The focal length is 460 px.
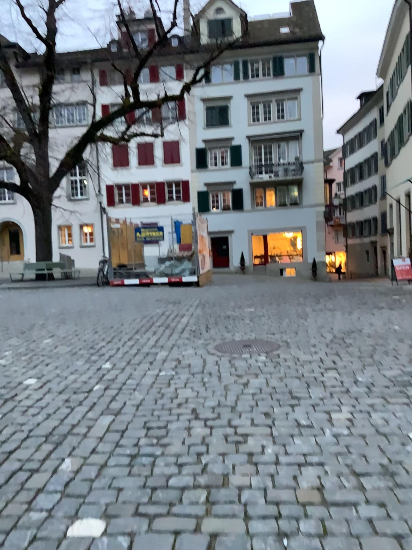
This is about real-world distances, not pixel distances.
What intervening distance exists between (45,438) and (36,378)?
4.75 feet

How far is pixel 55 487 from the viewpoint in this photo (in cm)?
248

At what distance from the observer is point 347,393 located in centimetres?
374

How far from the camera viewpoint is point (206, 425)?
10.6 ft

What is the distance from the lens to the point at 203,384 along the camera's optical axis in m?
4.14

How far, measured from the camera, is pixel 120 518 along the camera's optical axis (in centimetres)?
216

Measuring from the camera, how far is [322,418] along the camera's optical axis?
3.26 m

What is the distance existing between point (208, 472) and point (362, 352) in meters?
2.87

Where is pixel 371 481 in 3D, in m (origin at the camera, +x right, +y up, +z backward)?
(0.88, -1.13, -2.44)

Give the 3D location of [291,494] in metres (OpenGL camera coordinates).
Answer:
(0.44, -1.14, -2.33)

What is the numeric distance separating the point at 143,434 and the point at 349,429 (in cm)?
139

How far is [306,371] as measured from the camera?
437cm

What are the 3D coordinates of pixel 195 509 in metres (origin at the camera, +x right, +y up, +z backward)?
(-0.05, -1.15, -2.21)

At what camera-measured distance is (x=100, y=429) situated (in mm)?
3213

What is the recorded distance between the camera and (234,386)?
404cm
